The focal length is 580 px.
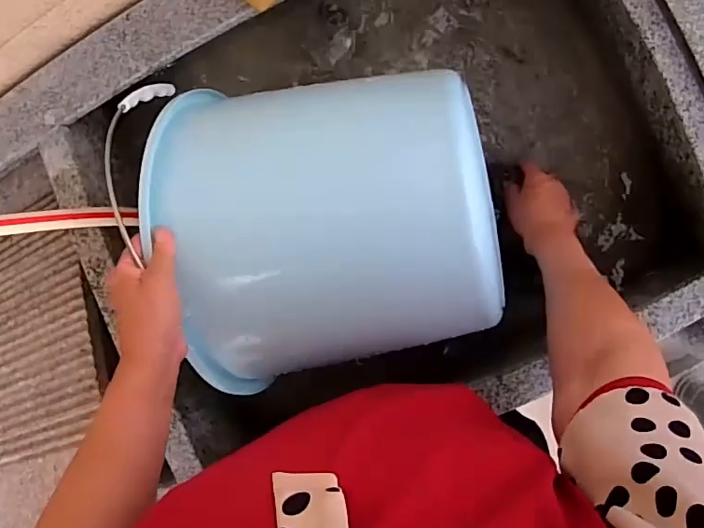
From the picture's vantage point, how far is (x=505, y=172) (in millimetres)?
707

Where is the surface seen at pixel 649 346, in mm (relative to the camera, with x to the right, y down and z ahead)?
(220, 61, 378)

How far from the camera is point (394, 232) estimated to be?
0.51 metres

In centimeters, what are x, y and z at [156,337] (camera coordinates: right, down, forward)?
(-15.1, 5.9, 42.8)

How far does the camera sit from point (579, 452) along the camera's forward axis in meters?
0.32

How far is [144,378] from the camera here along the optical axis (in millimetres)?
408

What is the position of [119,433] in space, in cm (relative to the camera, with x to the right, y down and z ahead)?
(-16.6, 12.7, 38.5)

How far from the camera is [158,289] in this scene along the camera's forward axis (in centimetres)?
44.4

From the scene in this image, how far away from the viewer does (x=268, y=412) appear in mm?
730

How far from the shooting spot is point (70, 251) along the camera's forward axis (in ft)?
2.31

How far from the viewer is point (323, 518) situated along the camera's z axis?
268 millimetres

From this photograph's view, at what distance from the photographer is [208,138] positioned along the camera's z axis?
1.765 ft
